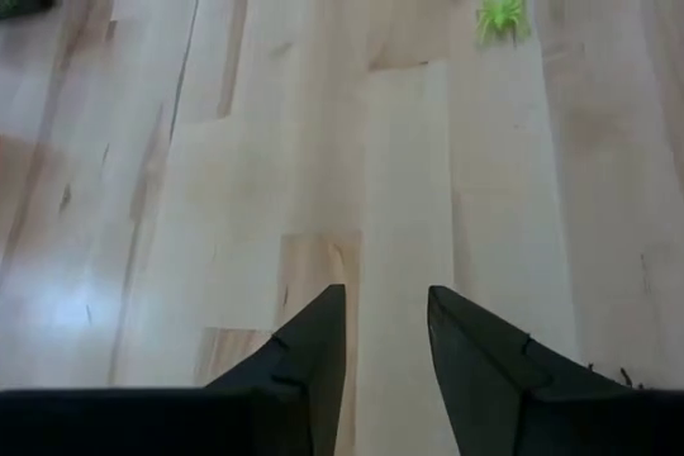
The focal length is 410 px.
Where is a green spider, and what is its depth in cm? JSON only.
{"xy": [500, 23], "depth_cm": 21.0}
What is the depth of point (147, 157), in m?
0.266
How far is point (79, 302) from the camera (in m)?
0.248
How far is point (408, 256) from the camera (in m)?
0.190
